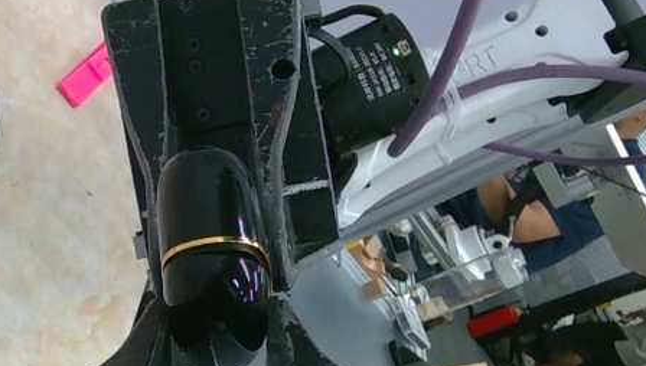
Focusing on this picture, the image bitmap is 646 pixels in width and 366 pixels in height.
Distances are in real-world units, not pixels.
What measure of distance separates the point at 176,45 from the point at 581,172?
3.173 ft

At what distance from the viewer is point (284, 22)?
0.706 ft

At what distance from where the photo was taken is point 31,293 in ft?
1.309

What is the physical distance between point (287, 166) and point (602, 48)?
248mm

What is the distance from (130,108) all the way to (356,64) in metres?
0.137

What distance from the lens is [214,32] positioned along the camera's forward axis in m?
0.226

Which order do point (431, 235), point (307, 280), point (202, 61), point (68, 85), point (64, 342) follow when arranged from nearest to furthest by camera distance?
point (202, 61), point (64, 342), point (68, 85), point (307, 280), point (431, 235)

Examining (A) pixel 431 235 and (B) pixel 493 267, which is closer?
(B) pixel 493 267

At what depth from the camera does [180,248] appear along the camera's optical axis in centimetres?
12.4

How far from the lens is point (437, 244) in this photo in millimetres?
1471

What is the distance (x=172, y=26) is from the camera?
22.8 cm

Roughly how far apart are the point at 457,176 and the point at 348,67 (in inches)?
20.07

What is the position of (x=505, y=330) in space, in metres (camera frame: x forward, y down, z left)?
(5.144, 1.181, -1.420)

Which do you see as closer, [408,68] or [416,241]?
[408,68]

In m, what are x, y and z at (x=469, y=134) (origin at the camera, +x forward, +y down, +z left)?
(0.468, -0.033, -0.101)

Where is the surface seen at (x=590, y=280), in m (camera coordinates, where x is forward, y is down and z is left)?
(4.490, 0.669, -1.776)

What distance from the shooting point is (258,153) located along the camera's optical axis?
0.179 metres

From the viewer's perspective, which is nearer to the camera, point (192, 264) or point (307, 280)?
point (192, 264)

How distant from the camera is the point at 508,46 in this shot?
1.276 ft

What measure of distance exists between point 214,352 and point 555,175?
3.295 feet

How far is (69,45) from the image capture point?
0.586 metres

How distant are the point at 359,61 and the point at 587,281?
4.597 meters

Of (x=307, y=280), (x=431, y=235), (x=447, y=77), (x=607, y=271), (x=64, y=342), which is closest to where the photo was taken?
(x=447, y=77)
